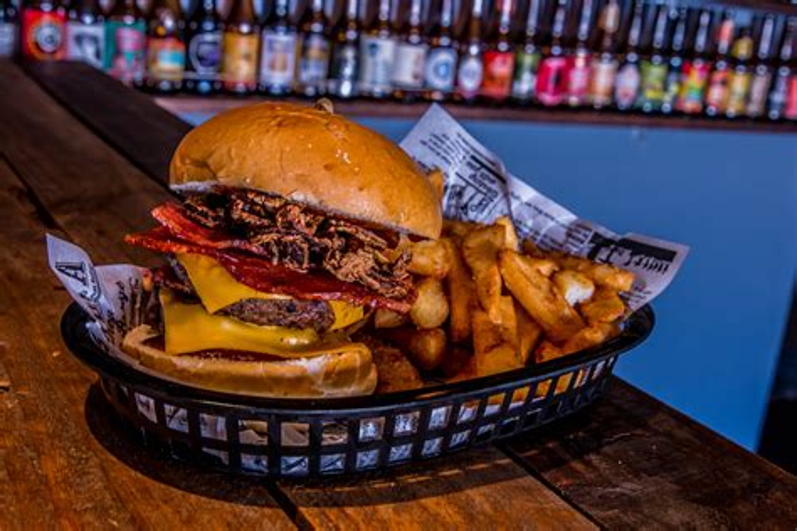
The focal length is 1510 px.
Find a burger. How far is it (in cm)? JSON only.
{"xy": [281, 254], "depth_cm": 62.4}
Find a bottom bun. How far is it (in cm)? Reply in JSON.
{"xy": [264, 375], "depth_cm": 60.7}
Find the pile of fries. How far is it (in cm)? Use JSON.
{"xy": [503, 303], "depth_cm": 69.0}
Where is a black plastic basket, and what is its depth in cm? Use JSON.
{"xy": [348, 420], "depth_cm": 57.1}
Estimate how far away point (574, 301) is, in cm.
70.4
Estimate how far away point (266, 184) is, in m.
0.638
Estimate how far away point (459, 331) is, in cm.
70.7
